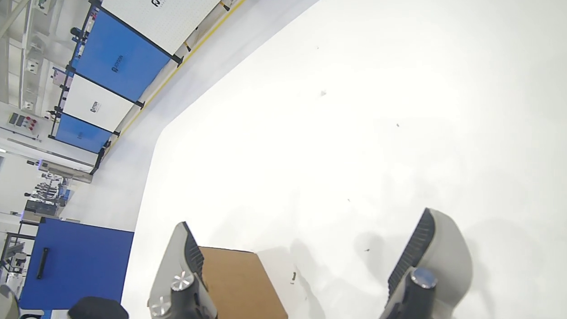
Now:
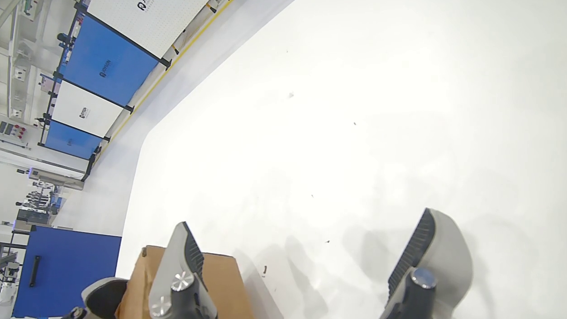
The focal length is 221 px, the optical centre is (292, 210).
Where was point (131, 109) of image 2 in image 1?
[141, 105]
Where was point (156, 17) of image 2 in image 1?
[170, 14]
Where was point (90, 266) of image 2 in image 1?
[98, 259]
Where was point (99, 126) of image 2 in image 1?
[109, 120]
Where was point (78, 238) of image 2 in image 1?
[87, 231]
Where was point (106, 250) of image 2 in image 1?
[117, 245]
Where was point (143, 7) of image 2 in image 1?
[157, 3]
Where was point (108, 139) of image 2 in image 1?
[118, 134]
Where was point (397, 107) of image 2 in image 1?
[443, 109]
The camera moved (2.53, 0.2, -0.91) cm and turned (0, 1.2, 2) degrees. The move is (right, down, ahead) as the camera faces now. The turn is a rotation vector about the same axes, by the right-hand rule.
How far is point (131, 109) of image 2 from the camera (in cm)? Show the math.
Same point in image 1: (141, 105)
Lens distortion: too large to triangulate
Estimated depth ≈ 365.3 cm
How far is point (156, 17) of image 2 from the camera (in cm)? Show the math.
Same point in image 1: (170, 14)
Lens distortion: too large to triangulate
Estimated depth ≈ 247.1 cm
